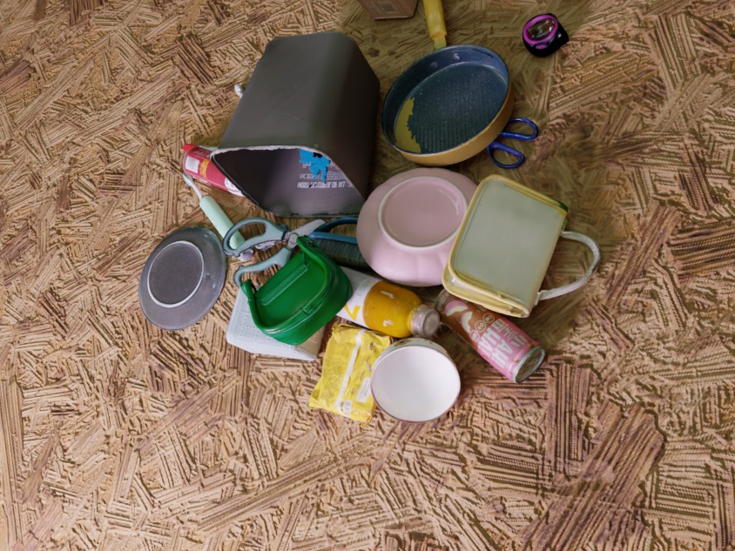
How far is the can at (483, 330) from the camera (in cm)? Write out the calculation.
Edge pixels: (441, 291), (535, 371)
Physical span ≈ 15.7 cm
Apparent span = √((535 - 441)² + (371 - 291)²) = 123 px
Focal length ≈ 800 px
Distance from the camera = focal length · physical span / apparent span = 800 · 15.7 / 123 = 102.1 cm
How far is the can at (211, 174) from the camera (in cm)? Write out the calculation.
Edge pixels: (182, 170), (241, 192)
Physical span ≈ 10.4 cm
Apparent span = √((241 - 182)² + (192 - 170)²) = 63 px
Distance from the camera = focal length · physical span / apparent span = 800 · 10.4 / 63 = 132.1 cm
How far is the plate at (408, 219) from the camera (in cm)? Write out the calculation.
Edge pixels: (434, 167), (392, 281)
Physical span ≈ 16.6 cm
Apparent span = √((434 - 392)² + (281 - 167)²) = 121 px
Distance from the camera = focal length · physical span / apparent span = 800 · 16.6 / 121 = 109.8 cm
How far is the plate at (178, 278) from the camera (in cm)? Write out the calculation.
Edge pixels: (183, 227), (183, 329)
Physical span ≈ 16.6 cm
Apparent span = 329 - 227 = 102 px
Distance from the camera = focal length · physical span / apparent span = 800 · 16.6 / 102 = 130.2 cm
